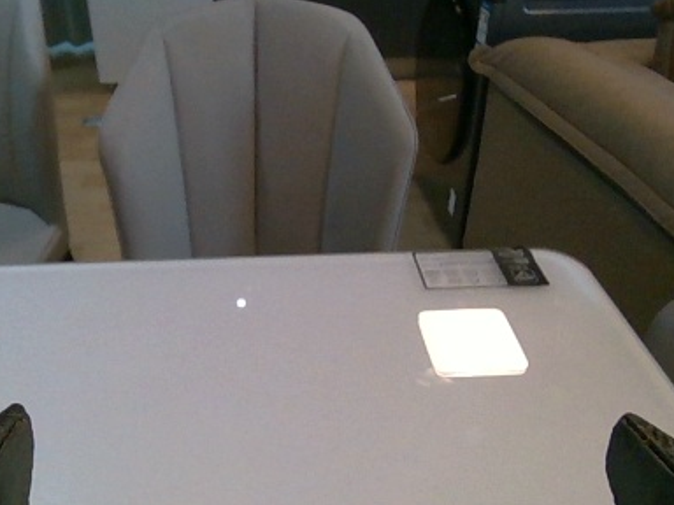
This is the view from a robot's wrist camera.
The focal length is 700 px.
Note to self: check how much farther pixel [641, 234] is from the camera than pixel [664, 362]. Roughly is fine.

556 mm.

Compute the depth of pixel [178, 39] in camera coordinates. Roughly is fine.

990 mm.

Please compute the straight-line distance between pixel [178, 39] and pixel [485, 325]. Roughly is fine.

593 mm.

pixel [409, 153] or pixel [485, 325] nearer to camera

Pixel [485, 325].

